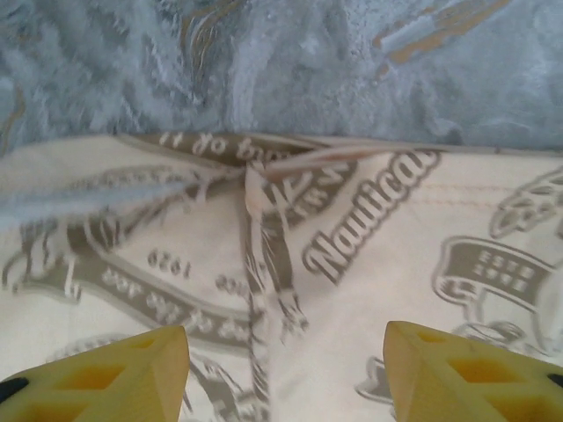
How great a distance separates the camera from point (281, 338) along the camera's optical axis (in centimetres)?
14.6

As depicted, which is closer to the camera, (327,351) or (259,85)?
(259,85)

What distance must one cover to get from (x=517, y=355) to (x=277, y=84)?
10.6cm

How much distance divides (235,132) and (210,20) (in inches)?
1.57

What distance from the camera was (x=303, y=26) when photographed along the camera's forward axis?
120 millimetres

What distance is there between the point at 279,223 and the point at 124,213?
0.205 feet

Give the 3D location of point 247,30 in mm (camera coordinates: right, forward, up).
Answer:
(-12, 121, 65)

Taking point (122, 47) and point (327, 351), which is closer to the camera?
point (122, 47)

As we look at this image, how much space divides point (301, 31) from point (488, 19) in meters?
0.065

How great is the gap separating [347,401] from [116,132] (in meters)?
0.148

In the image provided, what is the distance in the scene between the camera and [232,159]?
0.131 metres

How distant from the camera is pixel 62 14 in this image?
0.404 feet

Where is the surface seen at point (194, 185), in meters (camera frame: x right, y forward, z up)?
(-0.034, 0.134, 0.010)

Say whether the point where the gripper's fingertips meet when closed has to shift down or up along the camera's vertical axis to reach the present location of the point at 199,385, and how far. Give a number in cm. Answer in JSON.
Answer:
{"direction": "down", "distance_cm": 4.2}

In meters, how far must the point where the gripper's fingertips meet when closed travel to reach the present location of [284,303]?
0.049

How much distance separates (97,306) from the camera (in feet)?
0.481

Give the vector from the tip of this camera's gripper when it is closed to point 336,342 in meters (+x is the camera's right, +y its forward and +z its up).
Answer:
(0.022, 0.052, -0.020)

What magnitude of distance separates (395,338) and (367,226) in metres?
0.055

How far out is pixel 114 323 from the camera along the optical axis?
14.8 cm

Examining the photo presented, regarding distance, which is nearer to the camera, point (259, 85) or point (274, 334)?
point (259, 85)

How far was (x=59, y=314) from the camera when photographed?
14.8 centimetres

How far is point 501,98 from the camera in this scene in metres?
0.122

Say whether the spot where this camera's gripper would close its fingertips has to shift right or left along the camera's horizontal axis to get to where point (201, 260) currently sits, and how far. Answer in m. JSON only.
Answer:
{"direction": "left", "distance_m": 0.034}

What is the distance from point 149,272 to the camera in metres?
0.142

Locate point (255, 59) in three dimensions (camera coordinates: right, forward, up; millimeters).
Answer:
(-10, 123, 55)
